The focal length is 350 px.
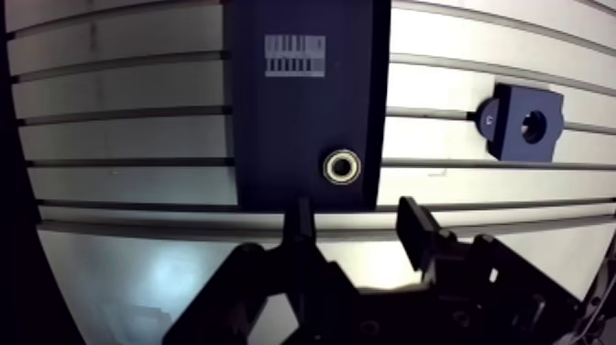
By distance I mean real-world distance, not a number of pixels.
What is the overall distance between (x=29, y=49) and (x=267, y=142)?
27.7 cm

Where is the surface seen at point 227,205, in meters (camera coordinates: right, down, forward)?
(-0.067, 0.030, 0.348)

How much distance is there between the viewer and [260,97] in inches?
11.73

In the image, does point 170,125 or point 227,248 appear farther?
point 227,248

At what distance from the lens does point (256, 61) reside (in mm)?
286

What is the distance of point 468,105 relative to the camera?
1.007 ft

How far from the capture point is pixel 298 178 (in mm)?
327

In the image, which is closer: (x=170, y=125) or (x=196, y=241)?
(x=170, y=125)

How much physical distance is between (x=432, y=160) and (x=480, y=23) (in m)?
0.14

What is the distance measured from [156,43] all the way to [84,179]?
0.549 feet

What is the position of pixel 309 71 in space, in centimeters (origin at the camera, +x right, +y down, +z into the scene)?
(1.2, -8.9, 29.0)

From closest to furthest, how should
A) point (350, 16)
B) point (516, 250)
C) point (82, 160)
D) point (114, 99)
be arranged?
1. point (350, 16)
2. point (114, 99)
3. point (82, 160)
4. point (516, 250)

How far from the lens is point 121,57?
285 mm

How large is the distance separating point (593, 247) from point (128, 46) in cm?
63.6

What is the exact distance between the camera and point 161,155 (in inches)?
12.74

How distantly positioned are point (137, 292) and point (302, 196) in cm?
23.2

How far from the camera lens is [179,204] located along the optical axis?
34.7cm

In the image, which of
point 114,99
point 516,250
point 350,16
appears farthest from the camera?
point 516,250

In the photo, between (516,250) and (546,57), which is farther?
(516,250)

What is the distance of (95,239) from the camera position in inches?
13.62

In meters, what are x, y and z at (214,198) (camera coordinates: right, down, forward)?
(-0.080, 0.022, 0.342)

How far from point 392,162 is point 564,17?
0.847 ft

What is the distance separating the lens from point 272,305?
0.38m
